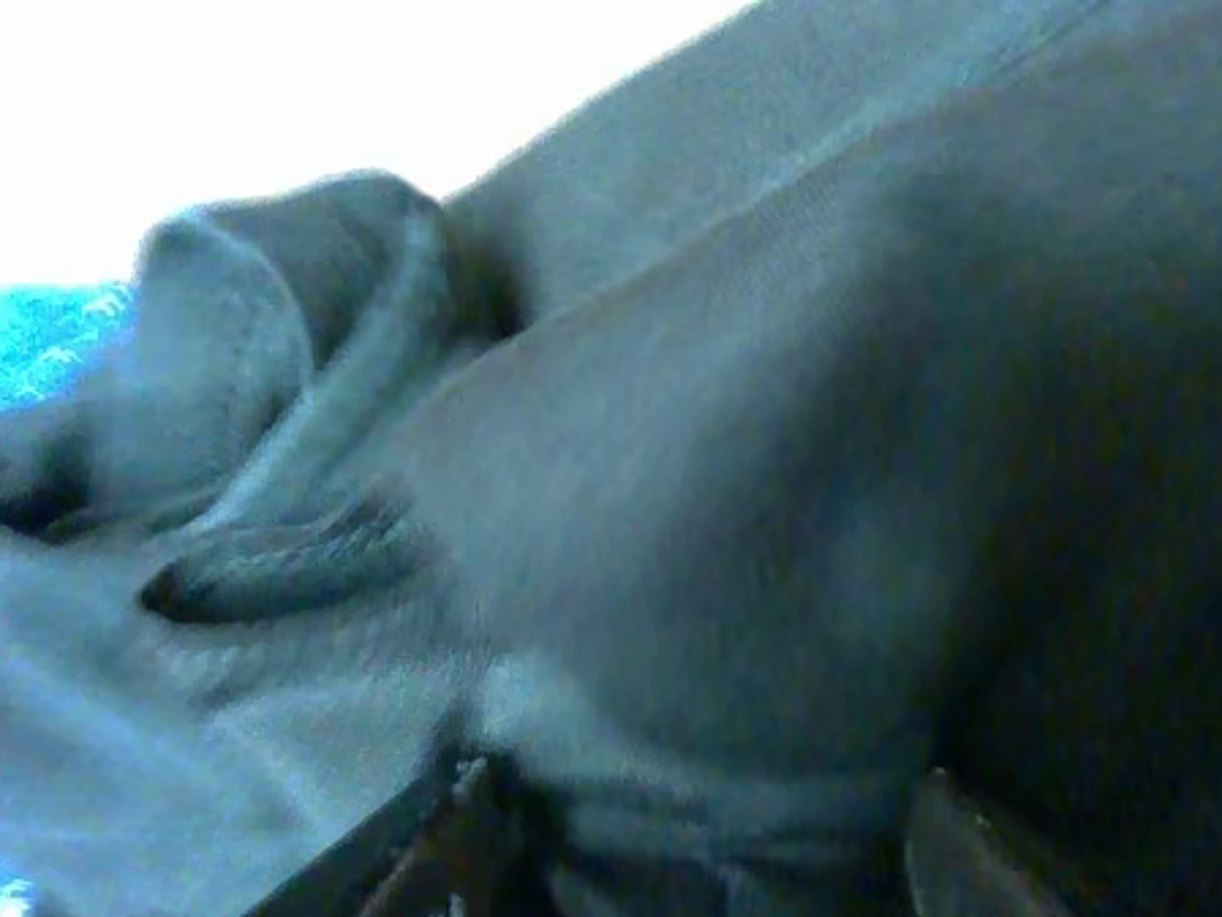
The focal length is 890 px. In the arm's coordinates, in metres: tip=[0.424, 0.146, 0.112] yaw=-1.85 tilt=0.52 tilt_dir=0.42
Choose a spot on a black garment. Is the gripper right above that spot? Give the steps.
Black garment: pixel (1000, 453)
Where the gripper would land: (697, 810)
Error right in the picture ≈ 0.031 m
Error up in the picture ≈ 0.038 m
Picture right, in the arm's axes = (cos(yaw), sin(yaw)) = (cos(-1.85), sin(-1.85)) = (-0.276, -0.961)
Picture up, in the arm's axes = (-sin(yaw), cos(yaw)) = (0.961, -0.276)
Move = error right * picture right + error up * picture up = 0.031 * (-0.276, -0.961) + 0.038 * (0.961, -0.276) = (0.028, -0.040) m
New position = tip + move = (0.424, 0.146) + (0.028, -0.040) = (0.452, 0.106) m
Length of the move = sqrt(0.028^2 + (-0.040)^2) = 0.049 m
Lined up (within 0.02 m)? 0.049 >= 0.02, so no
